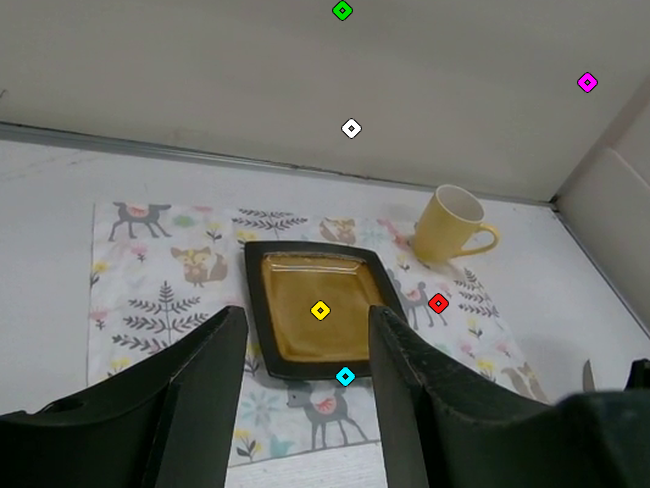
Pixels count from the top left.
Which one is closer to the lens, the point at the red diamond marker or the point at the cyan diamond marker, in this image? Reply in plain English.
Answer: It looks like the point at the cyan diamond marker is nearer.
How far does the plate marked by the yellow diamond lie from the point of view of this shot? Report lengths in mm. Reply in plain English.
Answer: It's about 589 mm away.
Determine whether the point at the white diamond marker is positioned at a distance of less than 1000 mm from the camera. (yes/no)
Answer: Yes
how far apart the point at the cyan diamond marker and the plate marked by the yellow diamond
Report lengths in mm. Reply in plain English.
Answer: Around 99 mm, point to point.
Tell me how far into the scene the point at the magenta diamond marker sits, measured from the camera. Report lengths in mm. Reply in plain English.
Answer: I'd estimate 844 mm.
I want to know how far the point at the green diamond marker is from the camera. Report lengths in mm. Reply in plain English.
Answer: Roughly 647 mm.
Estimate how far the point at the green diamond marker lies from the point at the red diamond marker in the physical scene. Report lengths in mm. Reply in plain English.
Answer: I'd say 420 mm.
